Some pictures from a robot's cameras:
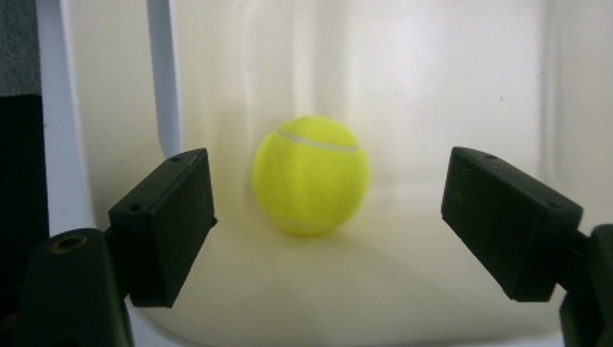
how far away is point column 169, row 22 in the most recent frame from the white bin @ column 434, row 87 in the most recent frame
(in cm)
18.4 cm
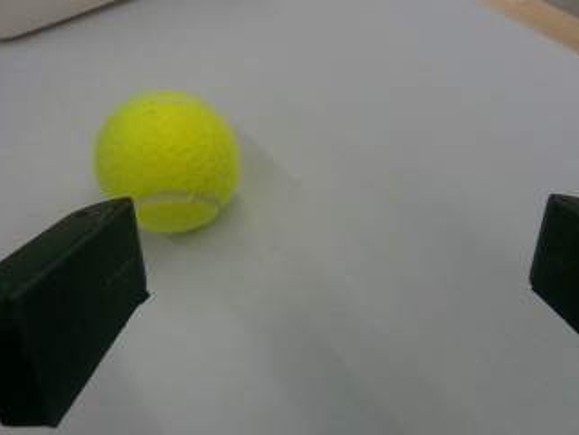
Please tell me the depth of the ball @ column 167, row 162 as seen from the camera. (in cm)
The camera is 16.4 cm from the ball @ column 167, row 162.
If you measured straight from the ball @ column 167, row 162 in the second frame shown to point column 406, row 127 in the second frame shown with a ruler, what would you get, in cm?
Best guess: 16.0 cm.
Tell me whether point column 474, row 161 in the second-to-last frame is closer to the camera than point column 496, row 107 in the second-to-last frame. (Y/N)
Y
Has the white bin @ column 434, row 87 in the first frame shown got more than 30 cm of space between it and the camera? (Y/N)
N
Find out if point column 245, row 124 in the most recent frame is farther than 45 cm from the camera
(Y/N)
N
